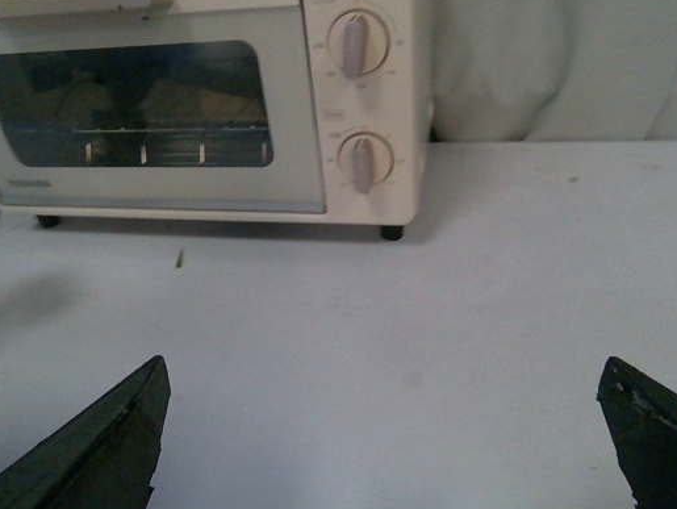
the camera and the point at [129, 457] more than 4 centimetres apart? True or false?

True

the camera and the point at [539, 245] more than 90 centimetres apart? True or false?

False

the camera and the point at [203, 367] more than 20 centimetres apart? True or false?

True

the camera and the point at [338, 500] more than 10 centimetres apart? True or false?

True

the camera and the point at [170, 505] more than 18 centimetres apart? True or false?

True

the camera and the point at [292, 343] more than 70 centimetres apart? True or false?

False

